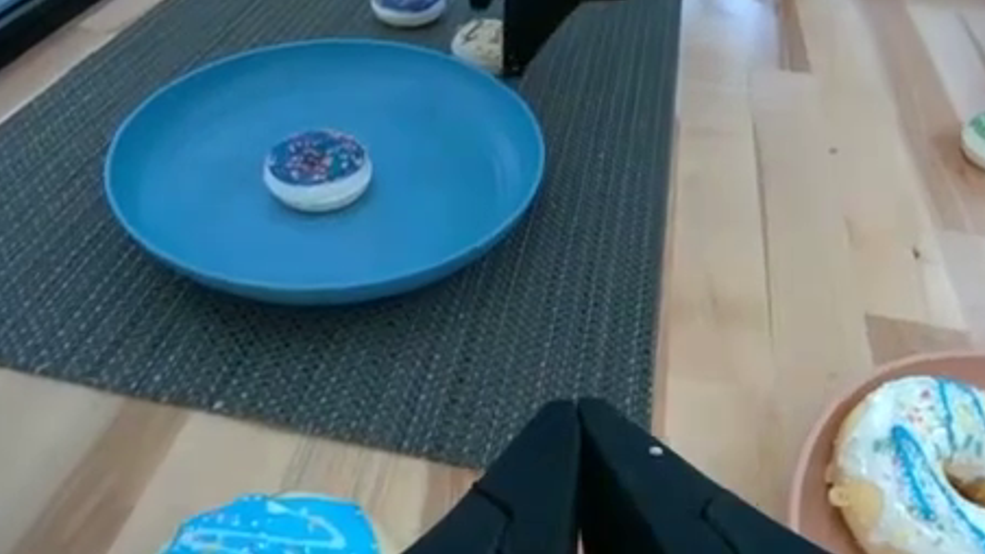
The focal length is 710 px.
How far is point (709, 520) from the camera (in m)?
0.07
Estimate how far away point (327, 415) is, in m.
0.27
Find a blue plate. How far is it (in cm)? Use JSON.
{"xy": [441, 123], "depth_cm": 40.2}
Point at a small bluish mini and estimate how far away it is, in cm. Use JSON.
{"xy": [297, 526], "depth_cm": 20.9}
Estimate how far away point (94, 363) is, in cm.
28.5
